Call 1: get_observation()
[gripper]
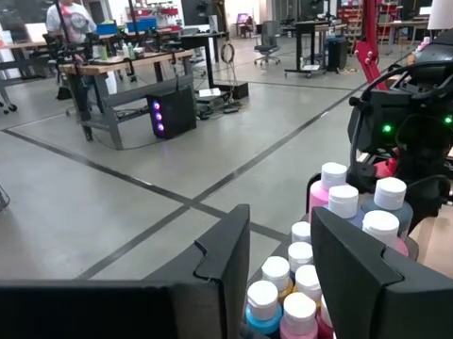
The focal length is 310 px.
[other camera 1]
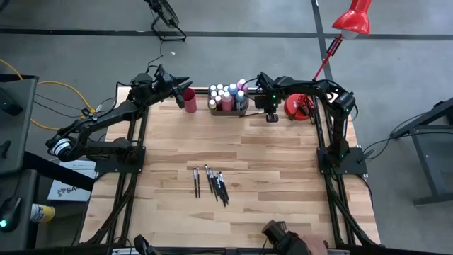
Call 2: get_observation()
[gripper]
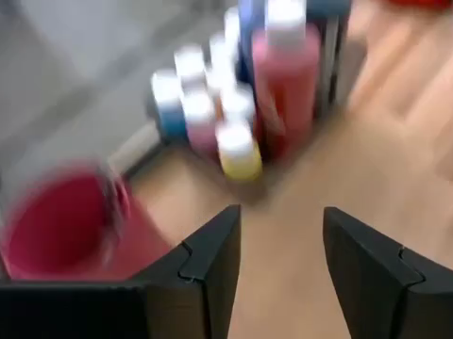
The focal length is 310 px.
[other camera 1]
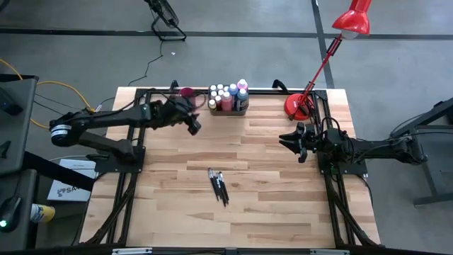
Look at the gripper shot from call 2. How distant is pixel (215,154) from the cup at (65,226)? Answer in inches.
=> 4.9
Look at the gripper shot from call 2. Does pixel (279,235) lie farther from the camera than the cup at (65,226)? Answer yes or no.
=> yes
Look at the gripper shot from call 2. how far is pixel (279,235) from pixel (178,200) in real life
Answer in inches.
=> 4.4
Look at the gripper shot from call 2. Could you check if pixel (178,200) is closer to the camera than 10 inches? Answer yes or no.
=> no
